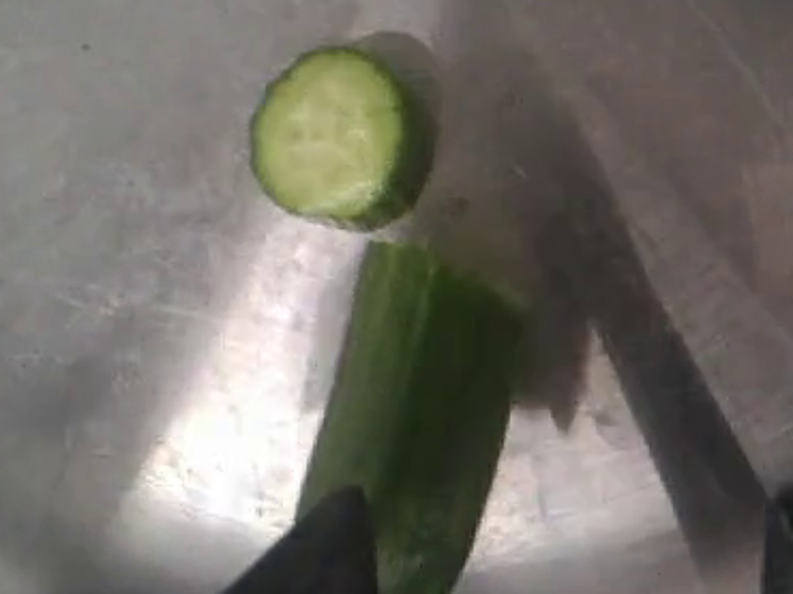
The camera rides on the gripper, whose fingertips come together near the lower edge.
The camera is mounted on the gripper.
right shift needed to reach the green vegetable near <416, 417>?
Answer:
nope
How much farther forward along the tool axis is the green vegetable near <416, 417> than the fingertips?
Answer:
Estimated 1.7 cm.
